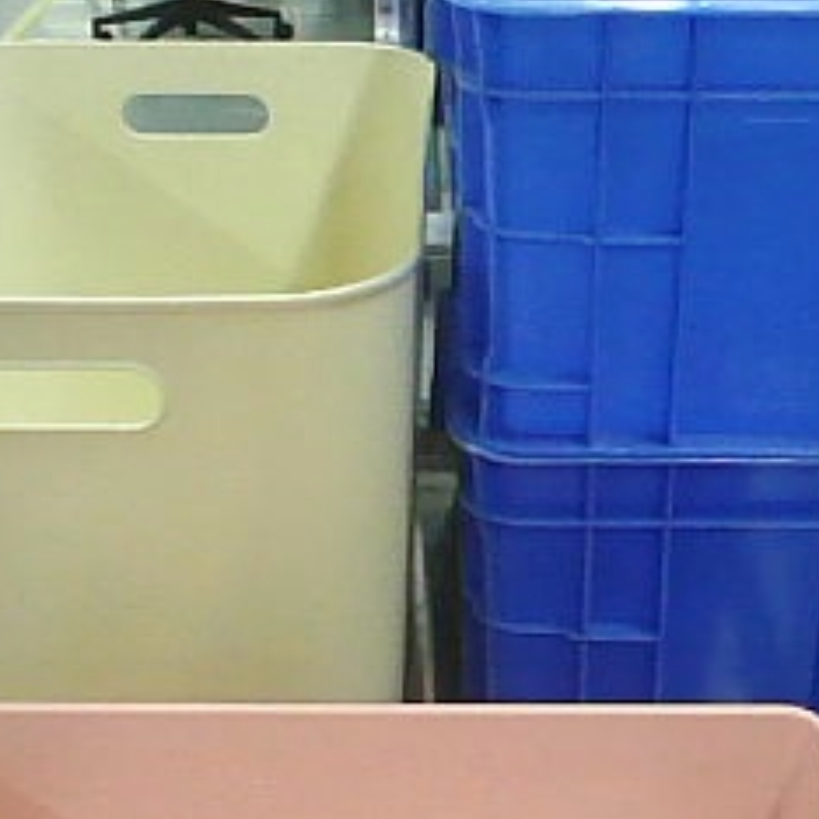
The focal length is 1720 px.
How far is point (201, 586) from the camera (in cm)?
61.8
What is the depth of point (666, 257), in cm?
58.6
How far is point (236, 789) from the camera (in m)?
0.594
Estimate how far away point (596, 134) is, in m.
0.568
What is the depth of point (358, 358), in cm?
58.7
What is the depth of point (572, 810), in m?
0.595
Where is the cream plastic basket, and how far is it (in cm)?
(54, 386), 94.8 cm
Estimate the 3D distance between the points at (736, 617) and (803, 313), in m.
0.124
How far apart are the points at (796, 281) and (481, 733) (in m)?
0.188
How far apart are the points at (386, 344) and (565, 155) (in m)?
0.089
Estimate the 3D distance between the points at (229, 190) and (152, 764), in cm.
41.2
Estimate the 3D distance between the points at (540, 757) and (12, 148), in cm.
48.7
